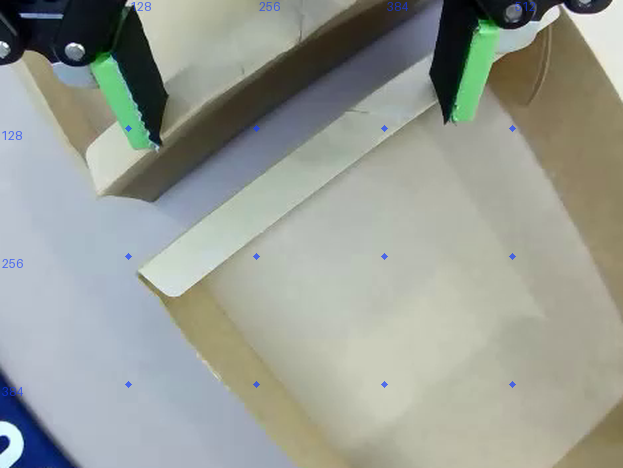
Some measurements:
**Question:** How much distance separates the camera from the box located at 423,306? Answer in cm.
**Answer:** 24.8 centimeters

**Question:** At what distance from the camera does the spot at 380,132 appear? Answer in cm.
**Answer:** 15.1 centimeters

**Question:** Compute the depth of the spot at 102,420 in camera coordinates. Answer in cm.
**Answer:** 23.5 centimeters

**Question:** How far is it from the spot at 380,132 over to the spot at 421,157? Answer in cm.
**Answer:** 10.2 centimeters

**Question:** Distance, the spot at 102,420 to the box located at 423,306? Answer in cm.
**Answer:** 18.7 centimeters

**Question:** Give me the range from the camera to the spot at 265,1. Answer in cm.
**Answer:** 23.7 centimeters

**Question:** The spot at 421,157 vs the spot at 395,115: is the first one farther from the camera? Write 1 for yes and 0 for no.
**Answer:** 1

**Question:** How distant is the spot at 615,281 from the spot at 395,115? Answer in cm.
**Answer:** 19.3 centimeters

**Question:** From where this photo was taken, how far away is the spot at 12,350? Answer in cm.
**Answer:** 23.0 centimeters

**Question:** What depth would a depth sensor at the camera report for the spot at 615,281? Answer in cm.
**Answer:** 24.7 centimeters

